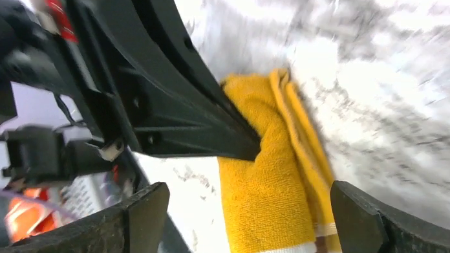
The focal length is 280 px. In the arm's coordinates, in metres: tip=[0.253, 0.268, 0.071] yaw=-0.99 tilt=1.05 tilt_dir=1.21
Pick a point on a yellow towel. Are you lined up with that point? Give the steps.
Yellow towel: pixel (275, 187)
Going straight down, the gripper lands at: (282, 180)
Offset right in the picture ≈ -0.003 m
Offset up in the picture ≈ -0.004 m
Picture right, in the arm's axes = (cos(yaw), sin(yaw)) = (cos(-0.99), sin(-0.99)) = (0.549, -0.836)
Picture up, in the arm's axes = (-sin(yaw), cos(yaw)) = (0.836, 0.549)
Move = offset right × picture right + offset up × picture up = -0.003 × (0.549, -0.836) + (-0.004) × (0.836, 0.549) = (-0.005, 0.000) m
New position = tip + move = (0.253, 0.268) + (-0.005, 0.000) = (0.248, 0.268) m
Distance to move = √((-0.005)² + 0.000²) = 0.005 m
Lined up (within 0.02 m)? 0.005 < 0.02, so yes
